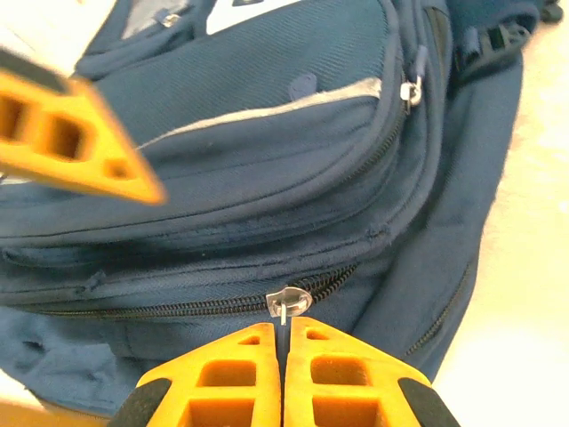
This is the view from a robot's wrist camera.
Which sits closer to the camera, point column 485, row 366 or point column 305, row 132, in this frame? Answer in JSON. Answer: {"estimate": "point column 305, row 132"}
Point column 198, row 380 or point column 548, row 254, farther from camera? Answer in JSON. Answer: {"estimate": "point column 548, row 254"}
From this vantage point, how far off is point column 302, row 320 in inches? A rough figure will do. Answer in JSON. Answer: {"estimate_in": 4}
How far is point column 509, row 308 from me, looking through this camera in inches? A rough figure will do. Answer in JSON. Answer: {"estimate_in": 8}
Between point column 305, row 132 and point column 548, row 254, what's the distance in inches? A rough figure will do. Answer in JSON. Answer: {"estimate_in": 7}
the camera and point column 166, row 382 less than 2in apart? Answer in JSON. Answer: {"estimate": false}
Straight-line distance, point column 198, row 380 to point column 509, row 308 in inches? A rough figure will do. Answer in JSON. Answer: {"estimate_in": 8}
